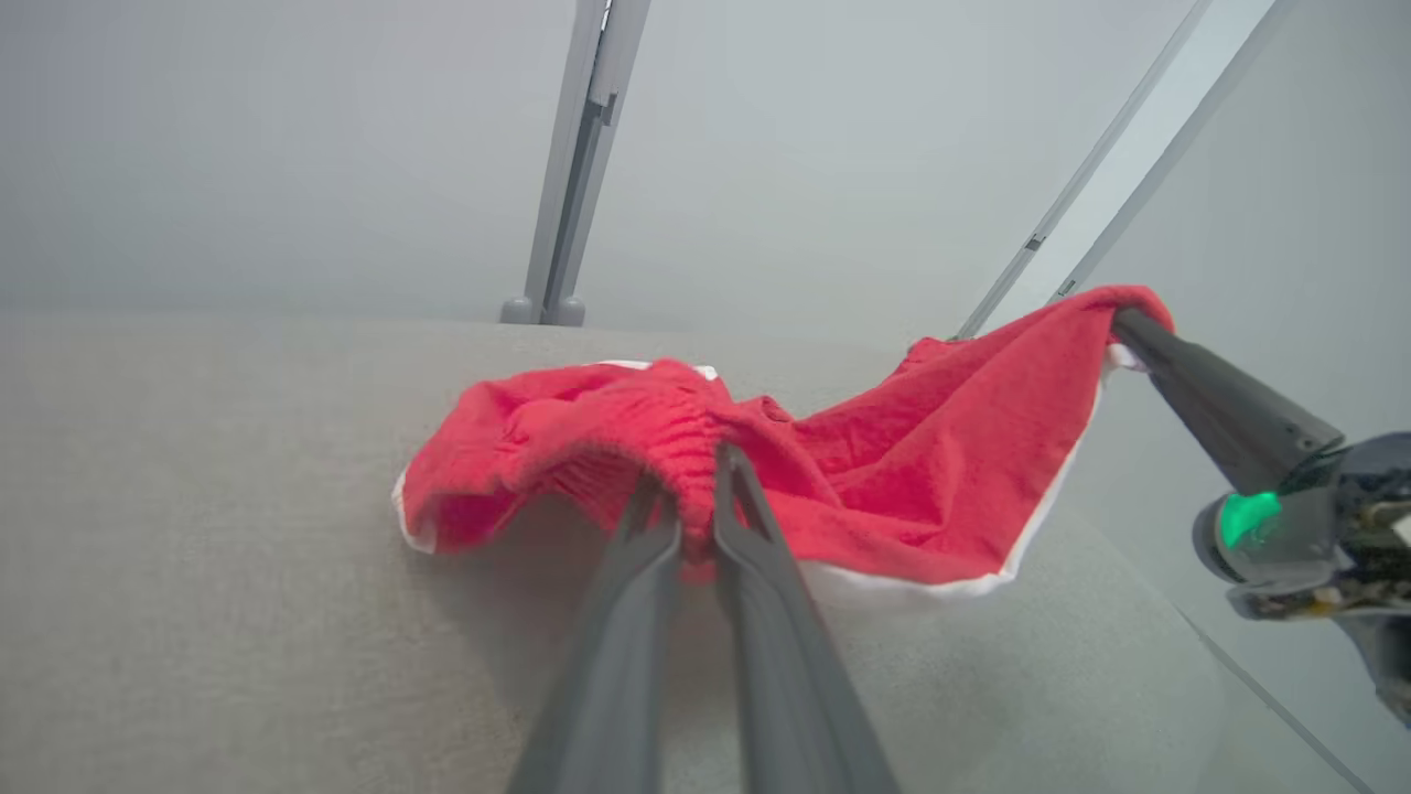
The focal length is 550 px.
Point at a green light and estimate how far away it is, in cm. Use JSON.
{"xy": [1247, 511], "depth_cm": 17.7}
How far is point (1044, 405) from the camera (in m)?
0.199
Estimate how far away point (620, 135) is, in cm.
61.7
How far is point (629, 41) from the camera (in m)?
0.562
